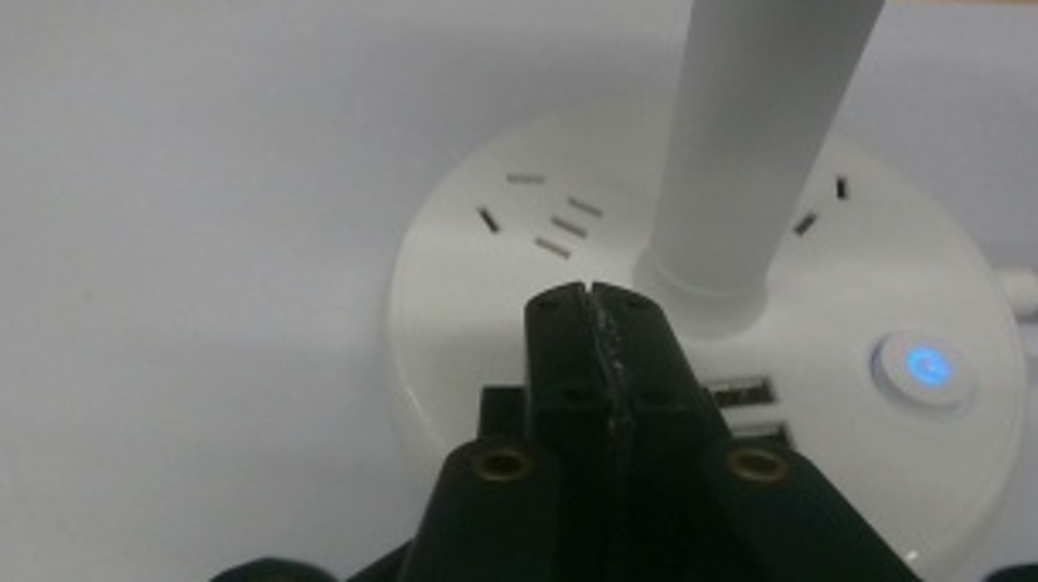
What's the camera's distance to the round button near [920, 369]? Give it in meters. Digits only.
0.127
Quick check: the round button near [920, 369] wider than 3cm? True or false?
false
